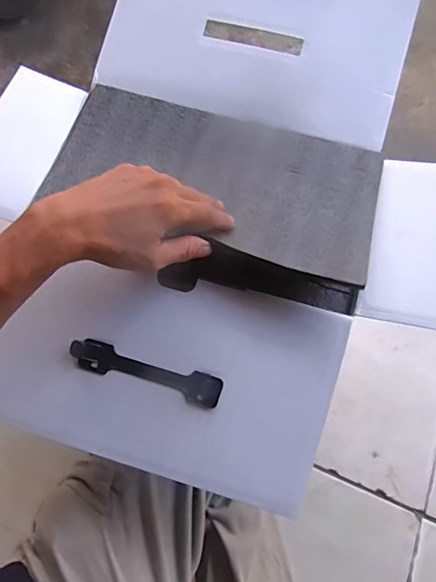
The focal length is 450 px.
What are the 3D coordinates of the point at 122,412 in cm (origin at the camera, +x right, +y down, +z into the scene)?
(-8.8, 11.2, 40.3)

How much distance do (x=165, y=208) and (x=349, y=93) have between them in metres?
0.28

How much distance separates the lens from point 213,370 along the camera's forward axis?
407 mm

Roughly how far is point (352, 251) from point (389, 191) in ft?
0.32

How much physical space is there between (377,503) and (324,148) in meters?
0.47

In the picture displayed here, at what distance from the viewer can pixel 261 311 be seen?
1.353 feet

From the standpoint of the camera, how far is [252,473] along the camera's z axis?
401 mm

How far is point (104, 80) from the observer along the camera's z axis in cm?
50.0

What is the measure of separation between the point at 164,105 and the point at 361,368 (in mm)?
465

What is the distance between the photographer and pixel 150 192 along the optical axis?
1.134ft

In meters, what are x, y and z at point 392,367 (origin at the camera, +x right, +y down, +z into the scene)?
(0.262, 0.117, 0.700)

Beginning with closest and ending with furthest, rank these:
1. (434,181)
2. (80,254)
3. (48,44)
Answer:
(80,254), (434,181), (48,44)

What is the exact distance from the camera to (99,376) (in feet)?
1.34

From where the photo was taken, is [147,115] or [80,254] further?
[147,115]

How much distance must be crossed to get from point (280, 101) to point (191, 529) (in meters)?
0.48

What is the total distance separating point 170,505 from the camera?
1.575ft

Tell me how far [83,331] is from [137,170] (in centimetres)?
15.6

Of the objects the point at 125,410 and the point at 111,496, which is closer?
the point at 125,410

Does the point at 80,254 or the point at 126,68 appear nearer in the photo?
the point at 80,254

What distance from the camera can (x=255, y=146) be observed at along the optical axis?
483 mm

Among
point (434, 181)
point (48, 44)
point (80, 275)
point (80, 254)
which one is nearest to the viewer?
point (80, 254)

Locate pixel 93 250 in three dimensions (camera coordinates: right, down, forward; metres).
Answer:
(-0.096, -0.031, 0.338)

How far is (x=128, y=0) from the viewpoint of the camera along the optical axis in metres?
0.50
